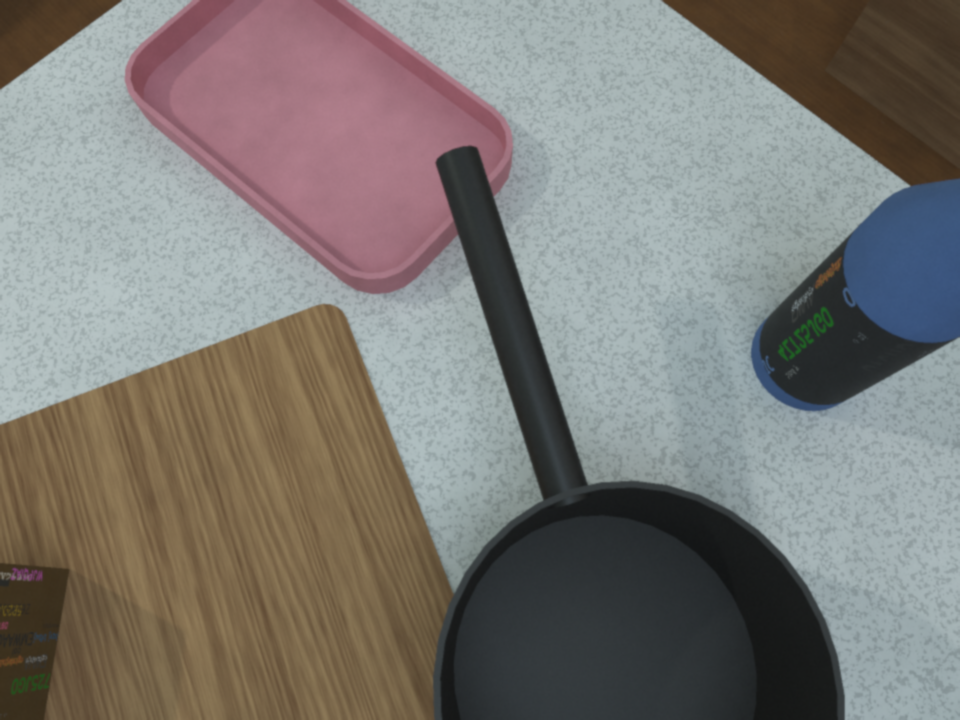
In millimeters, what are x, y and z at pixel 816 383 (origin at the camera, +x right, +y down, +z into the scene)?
(179, 13, 412)

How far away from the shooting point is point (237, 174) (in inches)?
19.64

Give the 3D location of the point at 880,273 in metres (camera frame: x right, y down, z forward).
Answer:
(0.165, -0.036, 0.319)

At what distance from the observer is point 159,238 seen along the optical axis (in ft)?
1.60

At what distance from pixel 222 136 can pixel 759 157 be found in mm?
352

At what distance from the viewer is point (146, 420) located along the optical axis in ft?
1.48

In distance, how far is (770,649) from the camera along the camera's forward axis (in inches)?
15.20

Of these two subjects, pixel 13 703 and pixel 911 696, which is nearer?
pixel 13 703

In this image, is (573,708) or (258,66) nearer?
(573,708)

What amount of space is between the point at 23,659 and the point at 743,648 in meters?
0.37

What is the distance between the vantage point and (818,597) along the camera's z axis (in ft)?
1.39

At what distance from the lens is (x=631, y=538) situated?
0.43m

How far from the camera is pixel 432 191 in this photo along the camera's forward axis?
1.623ft

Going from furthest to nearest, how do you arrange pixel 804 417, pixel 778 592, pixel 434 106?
1. pixel 434 106
2. pixel 804 417
3. pixel 778 592

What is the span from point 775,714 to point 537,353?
212 millimetres

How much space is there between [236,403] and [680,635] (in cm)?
28.1

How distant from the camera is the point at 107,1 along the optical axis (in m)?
1.41

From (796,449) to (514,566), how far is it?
17.7 centimetres

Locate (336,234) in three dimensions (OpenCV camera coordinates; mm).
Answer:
(-90, -79, 486)

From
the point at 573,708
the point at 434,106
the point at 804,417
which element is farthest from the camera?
the point at 434,106

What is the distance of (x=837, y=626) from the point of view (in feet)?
1.37

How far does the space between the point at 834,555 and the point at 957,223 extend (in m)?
0.21
